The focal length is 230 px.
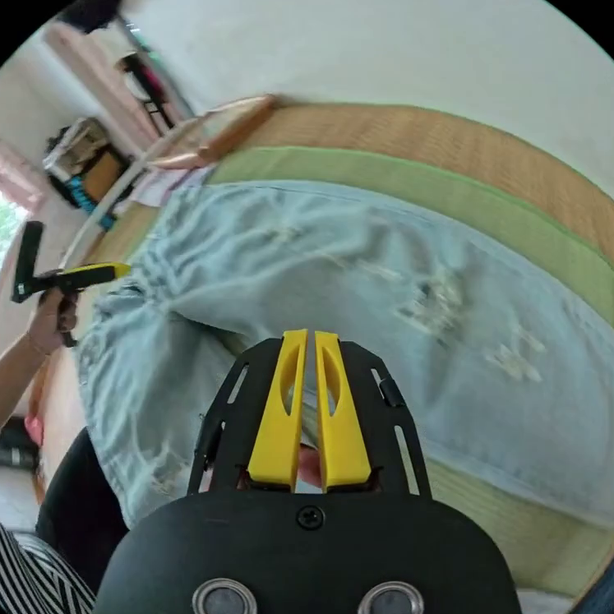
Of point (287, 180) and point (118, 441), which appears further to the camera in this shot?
point (287, 180)

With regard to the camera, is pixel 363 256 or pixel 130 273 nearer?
pixel 363 256

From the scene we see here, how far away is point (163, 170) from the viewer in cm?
81.8

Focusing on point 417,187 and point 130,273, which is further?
point 130,273

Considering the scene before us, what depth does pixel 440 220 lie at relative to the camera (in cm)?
32.0

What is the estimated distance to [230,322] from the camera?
330 millimetres

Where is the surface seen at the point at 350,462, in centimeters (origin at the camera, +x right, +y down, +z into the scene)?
(1.3, 4.5, 5.7)

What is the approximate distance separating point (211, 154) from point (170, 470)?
2.833 ft

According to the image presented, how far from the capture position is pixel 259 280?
36.6 cm

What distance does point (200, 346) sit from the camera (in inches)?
13.45

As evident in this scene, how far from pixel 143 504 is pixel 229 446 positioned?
43.7cm

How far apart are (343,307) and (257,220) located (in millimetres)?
264

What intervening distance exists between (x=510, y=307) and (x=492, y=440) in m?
0.17

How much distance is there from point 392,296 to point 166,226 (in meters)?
0.58

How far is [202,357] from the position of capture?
1.099 feet

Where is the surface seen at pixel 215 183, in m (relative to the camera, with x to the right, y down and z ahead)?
(-0.258, -0.359, 0.590)

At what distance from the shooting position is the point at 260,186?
19.42 inches

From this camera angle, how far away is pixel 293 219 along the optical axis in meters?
0.41

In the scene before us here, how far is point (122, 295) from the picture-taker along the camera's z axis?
48.7 cm

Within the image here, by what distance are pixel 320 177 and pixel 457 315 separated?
376 mm

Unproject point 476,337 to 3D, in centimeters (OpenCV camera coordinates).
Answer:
(21.2, 3.1, 24.0)
